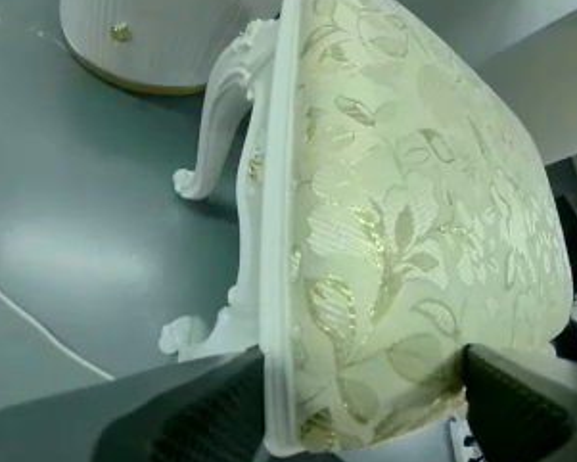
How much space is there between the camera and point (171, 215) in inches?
18.35

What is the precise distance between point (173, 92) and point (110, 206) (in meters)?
0.240

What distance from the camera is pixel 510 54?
40.8cm

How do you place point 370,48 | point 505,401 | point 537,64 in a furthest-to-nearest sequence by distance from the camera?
point 537,64 > point 370,48 > point 505,401

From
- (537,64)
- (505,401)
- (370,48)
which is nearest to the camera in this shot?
(505,401)

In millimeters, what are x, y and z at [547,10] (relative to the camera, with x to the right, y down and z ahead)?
(490, -448, 329)

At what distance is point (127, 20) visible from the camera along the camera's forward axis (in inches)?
14.71

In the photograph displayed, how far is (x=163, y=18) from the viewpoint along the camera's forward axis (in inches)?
14.70

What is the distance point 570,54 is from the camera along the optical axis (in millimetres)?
312

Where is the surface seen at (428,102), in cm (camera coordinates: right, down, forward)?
(6.0, -5.7, 10.9)

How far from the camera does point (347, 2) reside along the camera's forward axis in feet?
0.354

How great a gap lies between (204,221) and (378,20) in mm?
422

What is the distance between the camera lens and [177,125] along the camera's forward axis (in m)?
0.505

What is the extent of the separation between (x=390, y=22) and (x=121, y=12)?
0.456 meters

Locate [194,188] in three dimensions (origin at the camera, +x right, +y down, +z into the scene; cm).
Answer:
(-14.6, -6.3, 45.0)

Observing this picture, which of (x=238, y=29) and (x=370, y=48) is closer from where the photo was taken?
(x=370, y=48)

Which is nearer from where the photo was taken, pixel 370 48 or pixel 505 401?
pixel 505 401

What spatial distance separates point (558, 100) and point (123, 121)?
0.826 meters

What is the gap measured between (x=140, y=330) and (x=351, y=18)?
1.468 feet

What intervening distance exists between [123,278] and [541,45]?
2.731 ft

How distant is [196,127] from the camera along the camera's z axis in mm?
520

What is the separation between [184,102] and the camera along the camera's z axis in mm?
520
